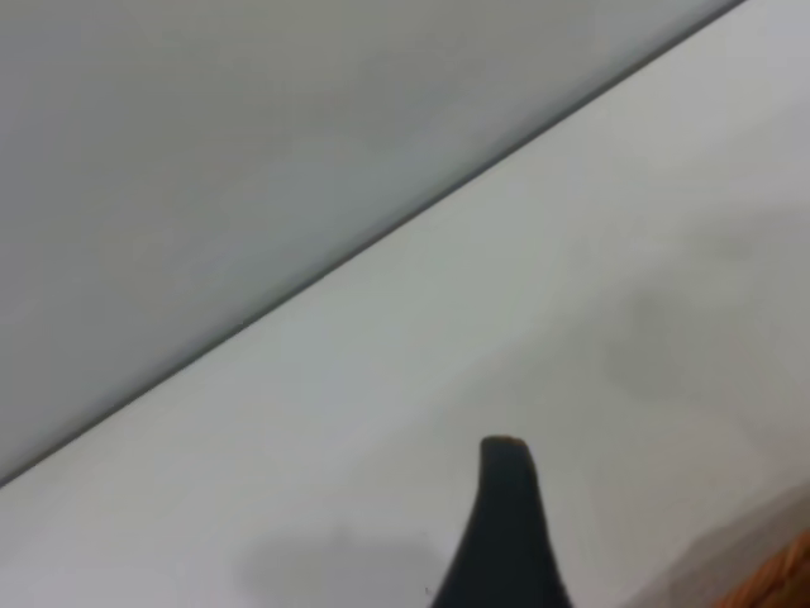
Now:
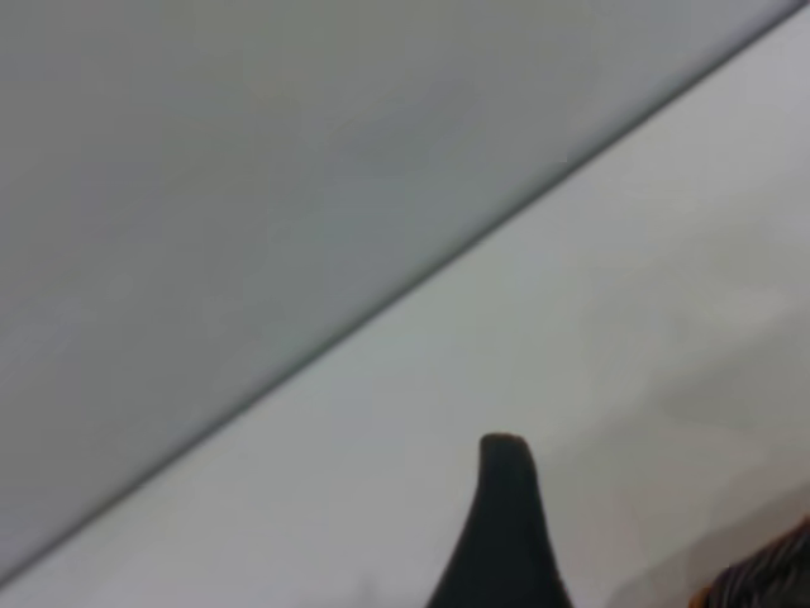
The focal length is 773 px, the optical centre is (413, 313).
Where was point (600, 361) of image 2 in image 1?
[589, 313]
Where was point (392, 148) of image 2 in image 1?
[377, 67]
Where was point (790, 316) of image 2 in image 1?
[790, 272]
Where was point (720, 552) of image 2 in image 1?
[707, 517]
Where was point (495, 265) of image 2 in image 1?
[482, 206]
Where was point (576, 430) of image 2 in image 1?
[561, 384]
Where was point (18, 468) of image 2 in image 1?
out of view
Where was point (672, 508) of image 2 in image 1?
[659, 469]
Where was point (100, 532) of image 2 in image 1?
[44, 478]
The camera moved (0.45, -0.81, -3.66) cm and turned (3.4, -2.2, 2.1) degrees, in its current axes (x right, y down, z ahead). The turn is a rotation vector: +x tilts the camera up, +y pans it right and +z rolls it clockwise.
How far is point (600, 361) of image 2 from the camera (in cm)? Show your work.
Same point in image 1: (589, 313)
Lens distortion: small
With the camera's turn undone = (589, 313) rotated by (-3.4, 2.2, -2.1) degrees = (622, 352)
Parallax in x = 622 - 600 = 22 px
Pixels from centre = 622 - 413 = 209 px
Depth = (focal length × move right - pixels from centre × move ahead) / parallax = (773 × 0.45 - 209 × (-3.66)) / 22 = (347.85 - (-764.94)) / 22 = 1112.79 / 22 = 50.6 cm
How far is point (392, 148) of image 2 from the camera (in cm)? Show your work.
Same point in image 1: (377, 67)
Lens distortion: small
With the camera's turn undone = (377, 67) rotated by (-3.4, 2.2, -2.1) degrees = (399, 118)
Parallax in y = 118 - 148 = -30 px
Pixels from centre = 118 - 313 = -195 px
Depth = (focal length × move down - pixels from centre × move ahead) / parallax = (773 × (-0.81) - (-195) × (-3.66)) / (-30) = (-626.13 - 713.7) / (-30) = -1339.83 / (-30) = 44.7 cm
